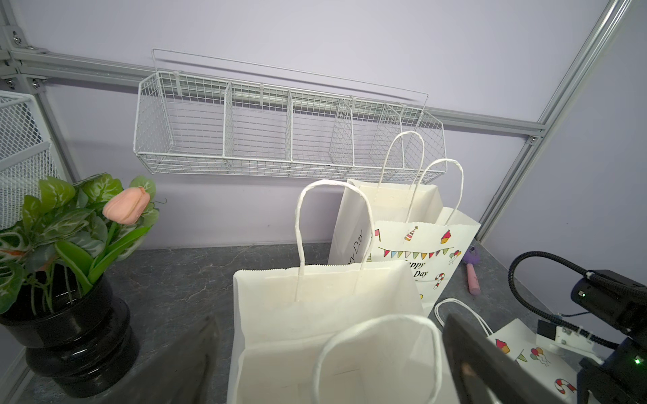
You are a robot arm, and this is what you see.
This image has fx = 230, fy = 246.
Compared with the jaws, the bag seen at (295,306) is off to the left.
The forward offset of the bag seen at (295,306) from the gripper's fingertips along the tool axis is 13.0 cm.
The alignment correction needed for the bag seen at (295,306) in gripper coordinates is 3.8 cm to the left and 14.7 cm down.
